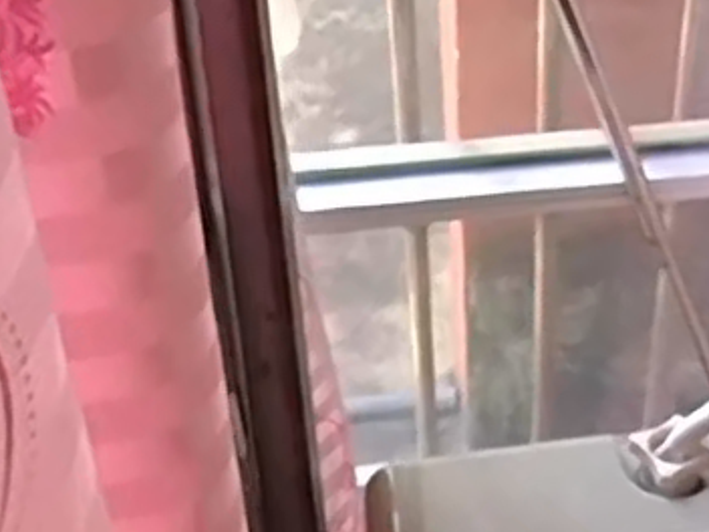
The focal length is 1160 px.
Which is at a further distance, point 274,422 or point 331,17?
point 331,17

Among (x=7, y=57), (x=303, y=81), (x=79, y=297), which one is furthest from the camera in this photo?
(x=303, y=81)

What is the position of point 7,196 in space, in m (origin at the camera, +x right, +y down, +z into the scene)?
(-0.054, -0.011, 0.189)

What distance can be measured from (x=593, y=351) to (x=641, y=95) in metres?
0.606

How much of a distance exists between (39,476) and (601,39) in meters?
0.876

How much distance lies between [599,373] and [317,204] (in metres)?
0.882

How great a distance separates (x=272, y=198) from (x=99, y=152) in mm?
207

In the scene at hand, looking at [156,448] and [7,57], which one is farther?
[156,448]

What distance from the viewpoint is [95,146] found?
28.5cm

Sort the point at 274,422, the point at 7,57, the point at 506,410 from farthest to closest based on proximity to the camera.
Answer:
the point at 506,410, the point at 274,422, the point at 7,57

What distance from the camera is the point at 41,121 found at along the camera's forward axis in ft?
0.907

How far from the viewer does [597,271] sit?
58.64 inches

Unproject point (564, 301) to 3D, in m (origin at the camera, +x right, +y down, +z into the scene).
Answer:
(0.279, 0.047, 1.523)

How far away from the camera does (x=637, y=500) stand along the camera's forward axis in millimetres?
600

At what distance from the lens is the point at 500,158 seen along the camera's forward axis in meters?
0.776

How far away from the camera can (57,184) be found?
283 millimetres

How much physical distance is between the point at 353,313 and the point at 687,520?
155.2 cm

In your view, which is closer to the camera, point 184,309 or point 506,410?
point 184,309

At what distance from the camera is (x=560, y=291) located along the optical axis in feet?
4.980

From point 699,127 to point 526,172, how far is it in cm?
12.6

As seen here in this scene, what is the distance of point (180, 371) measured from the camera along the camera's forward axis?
0.326 m

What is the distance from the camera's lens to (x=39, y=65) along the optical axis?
0.886 feet

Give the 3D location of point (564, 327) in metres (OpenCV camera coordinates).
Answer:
(0.280, 0.081, 1.529)
